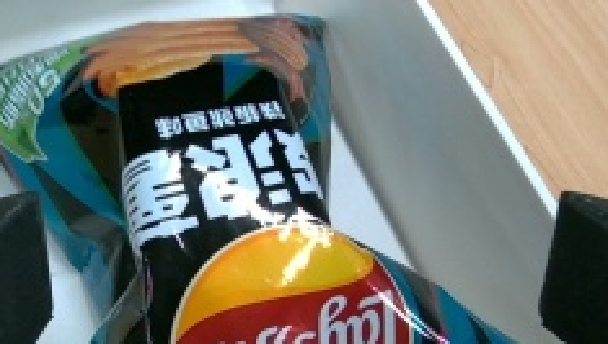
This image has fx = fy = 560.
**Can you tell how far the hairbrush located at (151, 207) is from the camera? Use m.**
I can't spot any hairbrush.

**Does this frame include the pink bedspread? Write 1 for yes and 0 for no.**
0

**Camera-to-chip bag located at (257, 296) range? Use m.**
Close to 0.126 m.

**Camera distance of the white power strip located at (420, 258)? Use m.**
I'd need a view that shows the white power strip, and this one doesn't.

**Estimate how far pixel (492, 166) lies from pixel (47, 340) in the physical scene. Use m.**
Somewhere around 0.179 m.

